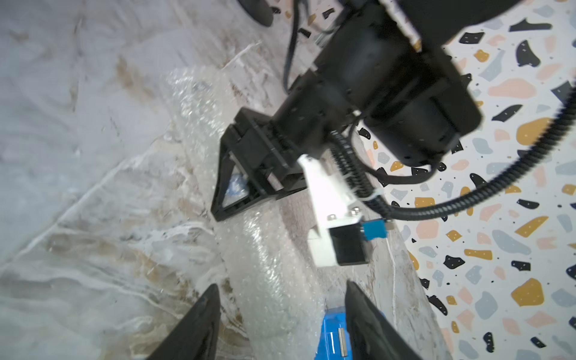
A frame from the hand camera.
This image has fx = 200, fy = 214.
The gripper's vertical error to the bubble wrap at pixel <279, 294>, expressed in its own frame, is 7.7 centimeters down.
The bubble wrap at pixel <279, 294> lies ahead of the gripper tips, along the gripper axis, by 5.5 centimeters.
